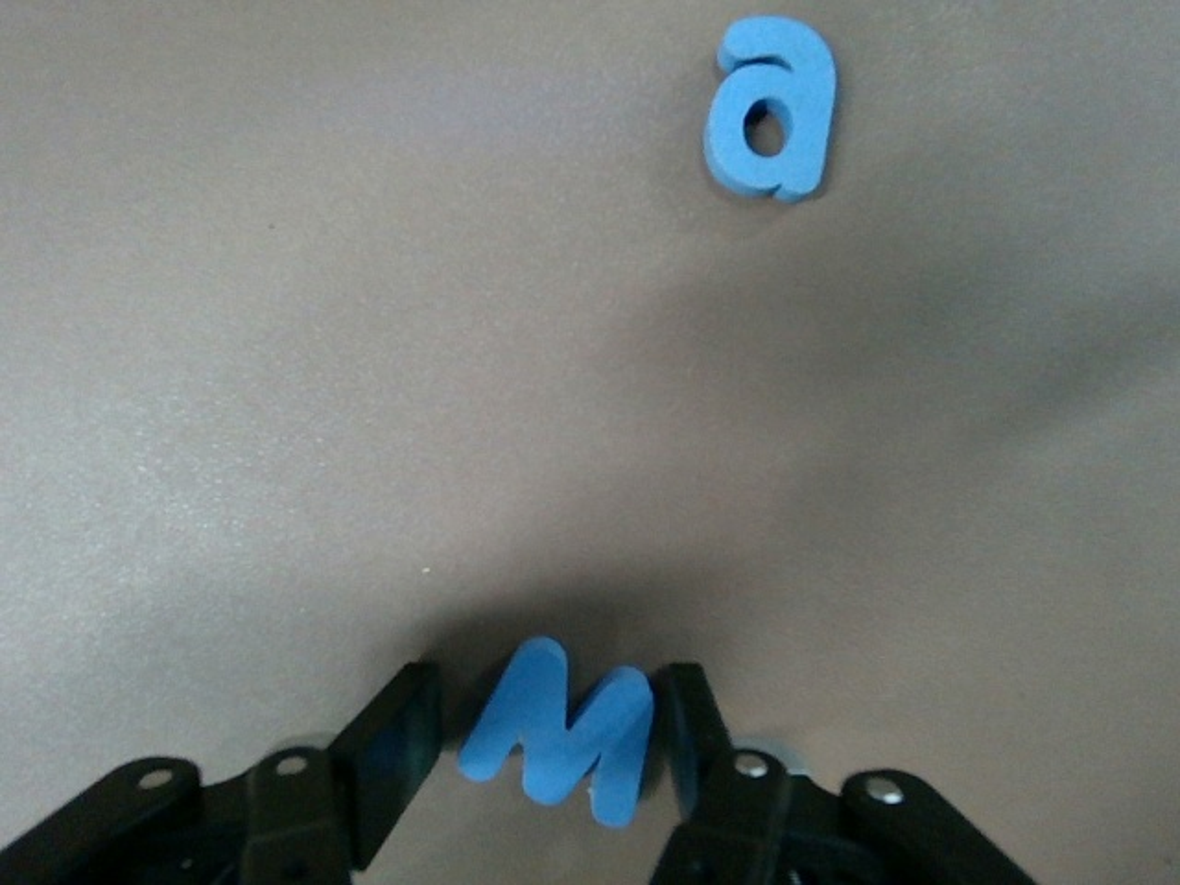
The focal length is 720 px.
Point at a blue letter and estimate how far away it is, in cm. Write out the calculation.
Location: (526, 710)
Edges: (489, 702), (645, 755)
Apparent span = √((645 - 489)² + (755 - 702)²) = 165 px
Real span ≈ 3.4 cm
Distance = focal length × real span / apparent span = 720 × 3.4 / 165 = 14.8 cm
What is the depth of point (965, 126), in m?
0.15
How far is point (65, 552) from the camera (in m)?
0.15
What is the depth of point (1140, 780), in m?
0.16
